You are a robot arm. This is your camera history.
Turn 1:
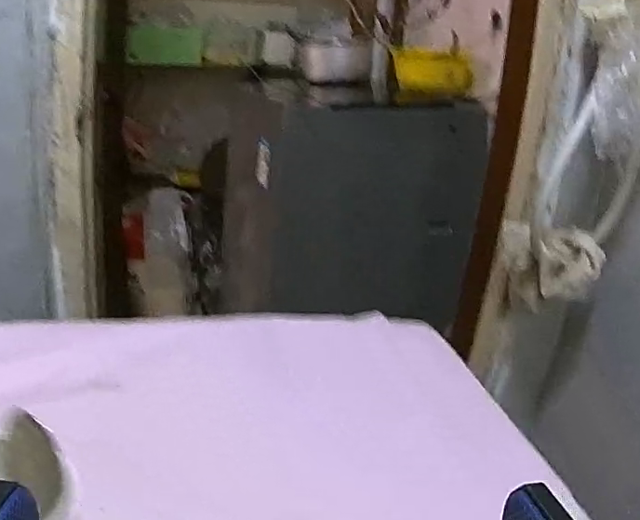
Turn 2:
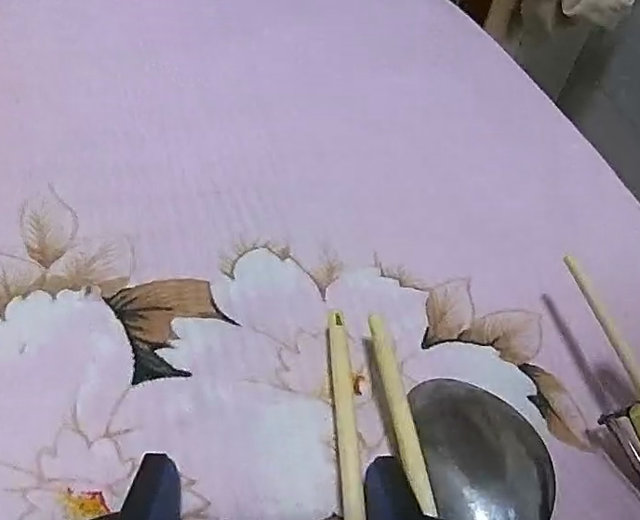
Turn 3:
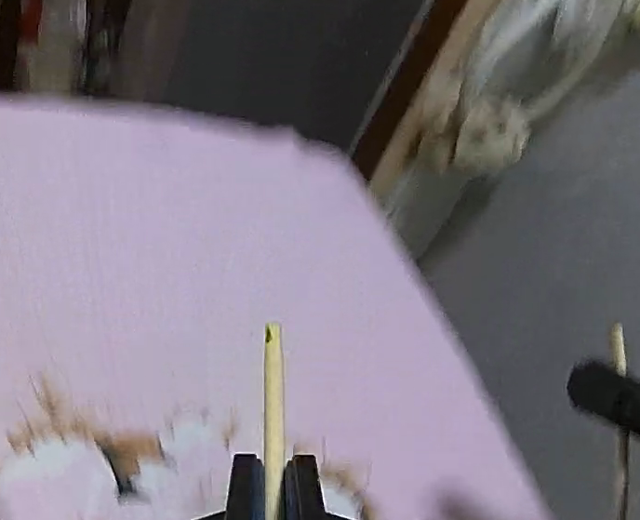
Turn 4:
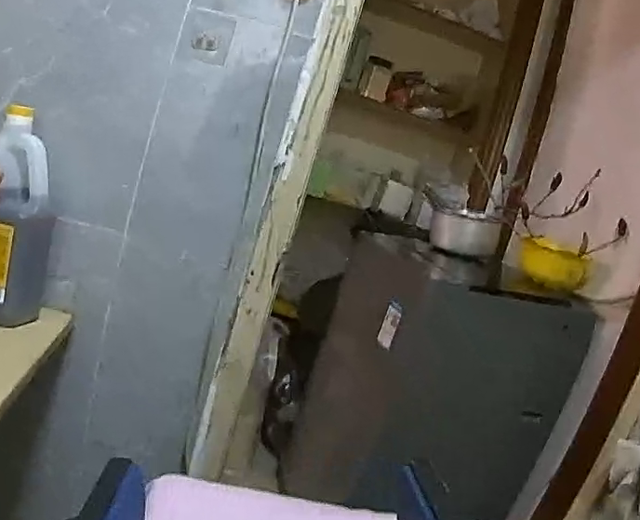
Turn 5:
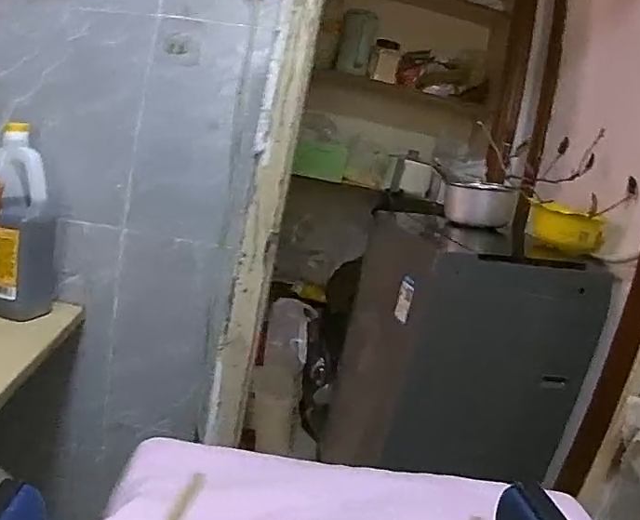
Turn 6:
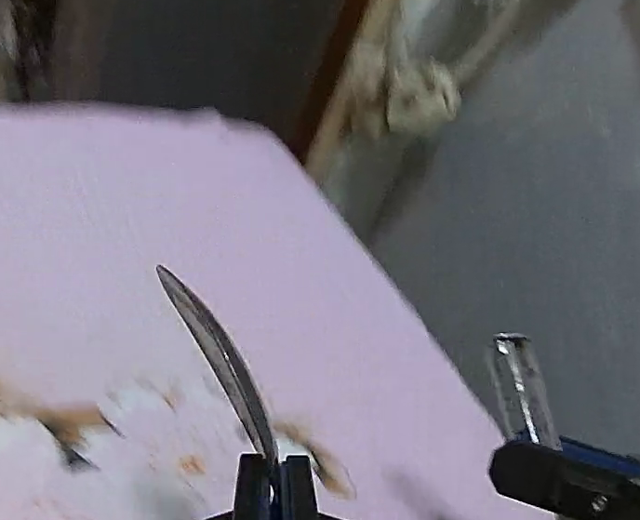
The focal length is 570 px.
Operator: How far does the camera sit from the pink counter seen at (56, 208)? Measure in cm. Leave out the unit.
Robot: 32.6
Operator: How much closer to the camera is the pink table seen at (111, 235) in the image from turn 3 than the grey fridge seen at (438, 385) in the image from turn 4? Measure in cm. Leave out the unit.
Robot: 88.5
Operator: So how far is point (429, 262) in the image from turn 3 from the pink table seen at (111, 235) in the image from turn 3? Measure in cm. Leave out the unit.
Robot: 83.5
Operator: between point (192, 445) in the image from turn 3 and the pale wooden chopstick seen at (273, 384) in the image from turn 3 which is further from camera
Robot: point (192, 445) in the image from turn 3
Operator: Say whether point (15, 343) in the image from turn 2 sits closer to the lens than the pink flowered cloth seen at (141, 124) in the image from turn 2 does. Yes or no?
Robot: yes
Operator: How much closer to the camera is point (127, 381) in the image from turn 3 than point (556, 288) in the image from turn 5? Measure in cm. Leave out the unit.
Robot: 98.3
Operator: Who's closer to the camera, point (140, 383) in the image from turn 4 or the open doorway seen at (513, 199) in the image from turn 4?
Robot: point (140, 383) in the image from turn 4
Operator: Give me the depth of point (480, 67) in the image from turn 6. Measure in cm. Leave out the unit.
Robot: 85.9
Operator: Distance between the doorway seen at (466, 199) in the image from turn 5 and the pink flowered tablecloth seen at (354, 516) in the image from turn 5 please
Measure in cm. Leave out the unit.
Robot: 118.0
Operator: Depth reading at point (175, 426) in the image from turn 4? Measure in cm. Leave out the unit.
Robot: 75.9
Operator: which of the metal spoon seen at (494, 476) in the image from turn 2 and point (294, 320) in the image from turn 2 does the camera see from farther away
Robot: point (294, 320) in the image from turn 2
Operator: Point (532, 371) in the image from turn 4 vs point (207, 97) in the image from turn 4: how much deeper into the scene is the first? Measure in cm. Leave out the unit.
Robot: 58.7
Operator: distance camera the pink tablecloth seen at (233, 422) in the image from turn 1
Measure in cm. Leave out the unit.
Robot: 38.2
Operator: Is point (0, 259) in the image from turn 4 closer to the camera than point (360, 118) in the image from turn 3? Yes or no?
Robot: yes
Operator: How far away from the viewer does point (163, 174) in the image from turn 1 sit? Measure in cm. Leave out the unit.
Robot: 185.9
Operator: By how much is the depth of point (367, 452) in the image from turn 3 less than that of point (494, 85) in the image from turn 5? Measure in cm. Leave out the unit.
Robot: 174.8
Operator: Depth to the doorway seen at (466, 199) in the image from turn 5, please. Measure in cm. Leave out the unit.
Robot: 149.9
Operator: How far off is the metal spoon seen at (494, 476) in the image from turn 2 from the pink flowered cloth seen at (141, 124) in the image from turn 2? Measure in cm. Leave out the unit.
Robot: 16.7
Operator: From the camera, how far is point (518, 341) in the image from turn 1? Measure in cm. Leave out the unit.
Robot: 99.8
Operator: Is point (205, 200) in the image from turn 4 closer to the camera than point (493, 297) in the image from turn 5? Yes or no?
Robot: yes
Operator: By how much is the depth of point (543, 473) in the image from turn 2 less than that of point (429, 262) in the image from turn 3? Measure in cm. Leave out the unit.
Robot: 94.4
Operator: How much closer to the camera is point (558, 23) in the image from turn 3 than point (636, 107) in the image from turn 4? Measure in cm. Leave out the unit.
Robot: 68.4
